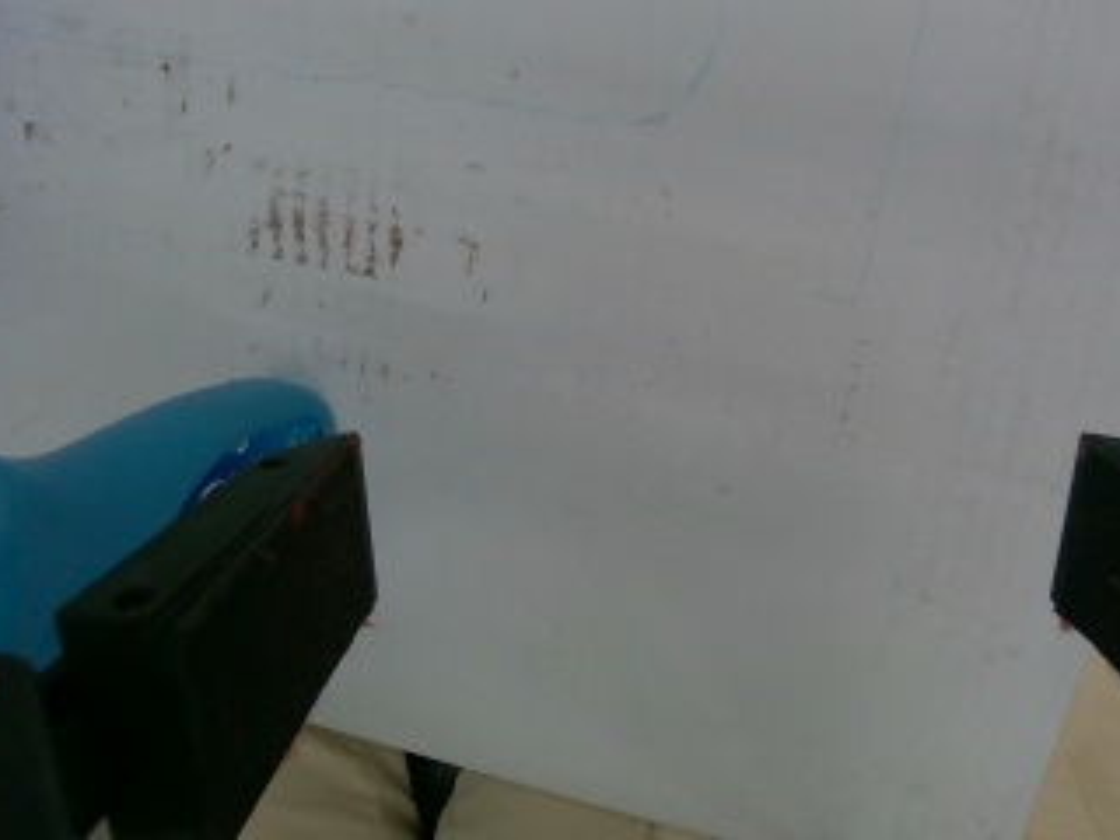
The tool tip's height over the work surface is 0.213 m.
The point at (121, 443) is 0.104 m above the work surface.
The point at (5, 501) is 0.150 m above the work surface.
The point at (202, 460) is 0.087 m above the work surface.
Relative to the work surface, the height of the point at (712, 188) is 0.000 m.
